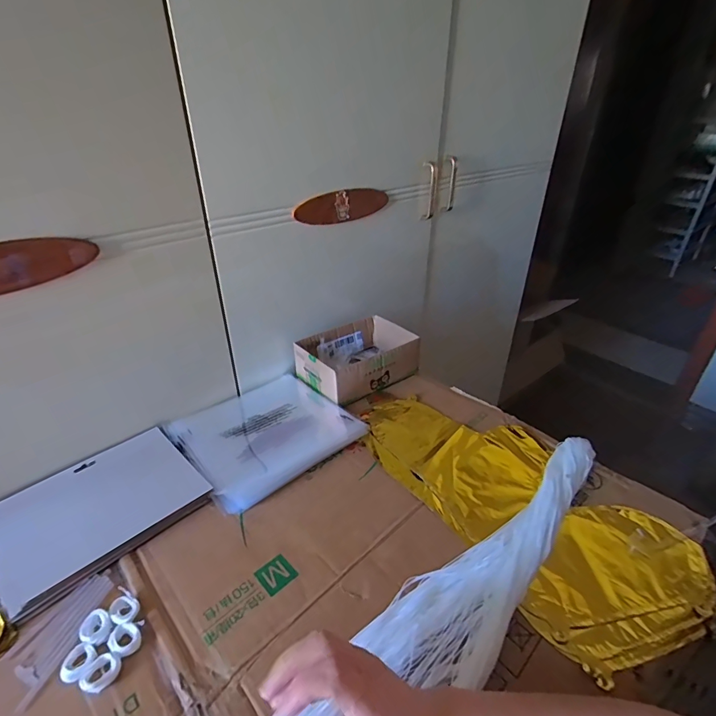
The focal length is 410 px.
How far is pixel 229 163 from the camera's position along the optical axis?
35.84 inches

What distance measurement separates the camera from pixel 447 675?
1.159 ft

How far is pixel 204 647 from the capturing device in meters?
0.366

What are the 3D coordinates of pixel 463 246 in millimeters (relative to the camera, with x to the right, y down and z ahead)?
(347, -366, 1358)

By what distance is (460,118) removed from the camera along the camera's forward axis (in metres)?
1.248

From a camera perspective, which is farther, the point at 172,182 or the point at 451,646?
the point at 172,182

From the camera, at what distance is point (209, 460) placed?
21.38 inches

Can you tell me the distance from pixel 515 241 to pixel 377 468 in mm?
924

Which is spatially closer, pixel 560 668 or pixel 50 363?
pixel 560 668

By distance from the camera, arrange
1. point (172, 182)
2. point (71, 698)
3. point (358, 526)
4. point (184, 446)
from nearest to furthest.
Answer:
point (71, 698) → point (358, 526) → point (184, 446) → point (172, 182)

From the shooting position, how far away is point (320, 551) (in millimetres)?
444

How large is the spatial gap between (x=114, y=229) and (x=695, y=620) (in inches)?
35.31

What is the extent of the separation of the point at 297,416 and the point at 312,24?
2.277ft

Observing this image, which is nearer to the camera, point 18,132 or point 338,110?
point 18,132

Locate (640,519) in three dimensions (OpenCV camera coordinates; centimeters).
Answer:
(34.2, 19.6, 50.1)

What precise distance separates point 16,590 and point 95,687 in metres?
0.145

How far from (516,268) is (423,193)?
1.924 ft

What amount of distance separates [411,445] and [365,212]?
1.332 feet

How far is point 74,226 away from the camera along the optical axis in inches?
25.19

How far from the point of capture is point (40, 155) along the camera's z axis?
59.7cm

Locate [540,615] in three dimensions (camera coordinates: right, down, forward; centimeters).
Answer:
(17.8, 25.0, 40.1)

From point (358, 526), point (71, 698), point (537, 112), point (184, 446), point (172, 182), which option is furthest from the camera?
point (537, 112)

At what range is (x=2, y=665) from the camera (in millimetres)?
354
